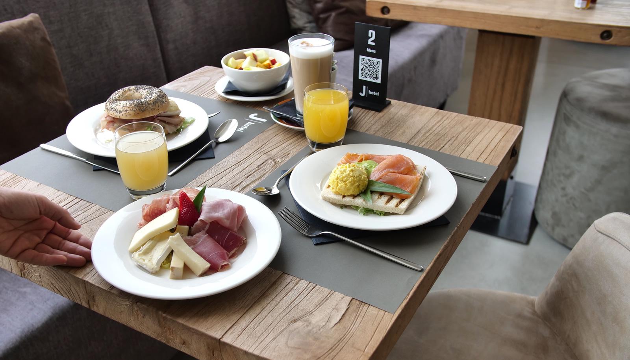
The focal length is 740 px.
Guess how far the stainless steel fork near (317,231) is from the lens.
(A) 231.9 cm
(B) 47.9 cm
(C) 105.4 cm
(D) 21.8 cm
C
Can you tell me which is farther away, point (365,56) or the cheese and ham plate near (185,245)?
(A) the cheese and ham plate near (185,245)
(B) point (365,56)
B
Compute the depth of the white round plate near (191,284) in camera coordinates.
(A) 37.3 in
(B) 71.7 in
A
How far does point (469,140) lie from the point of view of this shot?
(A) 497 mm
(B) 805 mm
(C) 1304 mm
C
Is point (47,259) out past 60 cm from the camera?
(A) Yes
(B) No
A
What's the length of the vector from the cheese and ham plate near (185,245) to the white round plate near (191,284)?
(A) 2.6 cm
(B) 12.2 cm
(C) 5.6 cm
C
